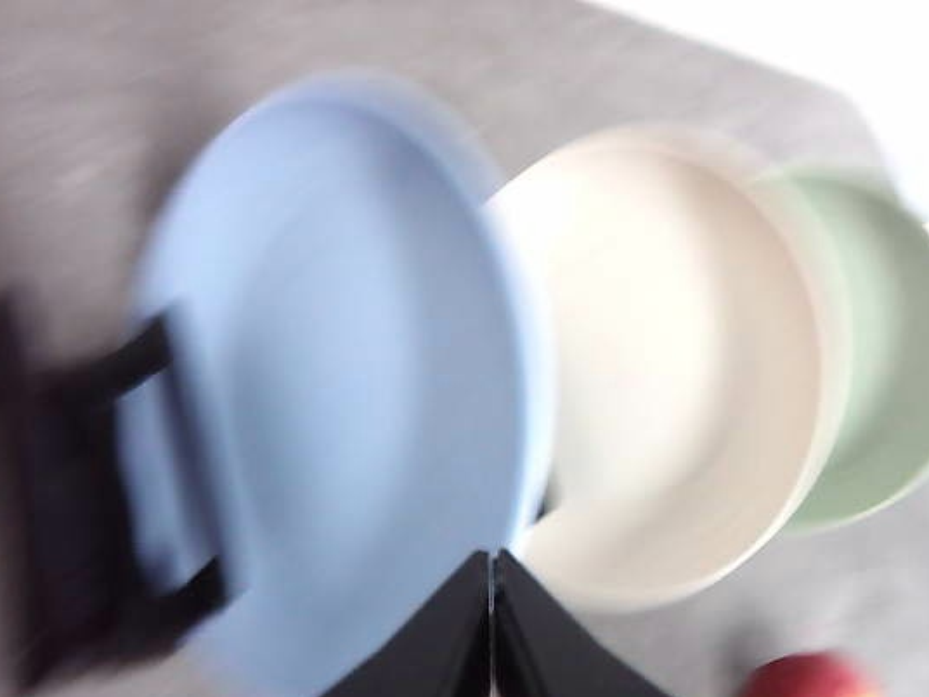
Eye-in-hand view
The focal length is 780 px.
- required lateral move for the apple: Right.
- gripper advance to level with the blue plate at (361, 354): 154 millimetres.
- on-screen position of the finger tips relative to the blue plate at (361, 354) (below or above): Below.
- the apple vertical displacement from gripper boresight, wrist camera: 225 millimetres down.
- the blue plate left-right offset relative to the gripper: 45 millimetres left.
